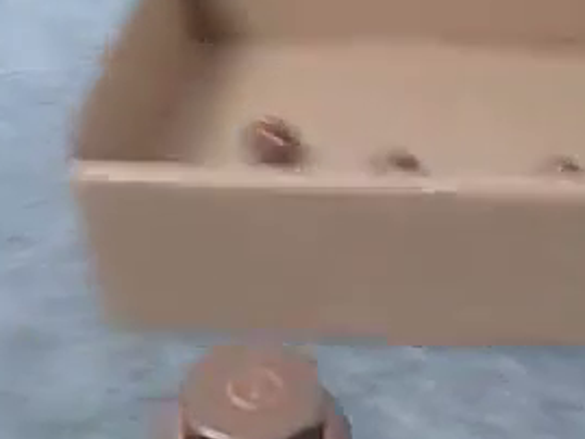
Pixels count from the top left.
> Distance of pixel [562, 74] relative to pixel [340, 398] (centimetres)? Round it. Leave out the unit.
20
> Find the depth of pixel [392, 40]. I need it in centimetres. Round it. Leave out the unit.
45
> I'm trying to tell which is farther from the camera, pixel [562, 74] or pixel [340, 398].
pixel [562, 74]
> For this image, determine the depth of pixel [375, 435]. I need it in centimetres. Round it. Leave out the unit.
29
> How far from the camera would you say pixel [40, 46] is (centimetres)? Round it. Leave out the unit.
46
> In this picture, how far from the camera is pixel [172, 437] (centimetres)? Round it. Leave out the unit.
11
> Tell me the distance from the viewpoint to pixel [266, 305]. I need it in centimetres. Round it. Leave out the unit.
31
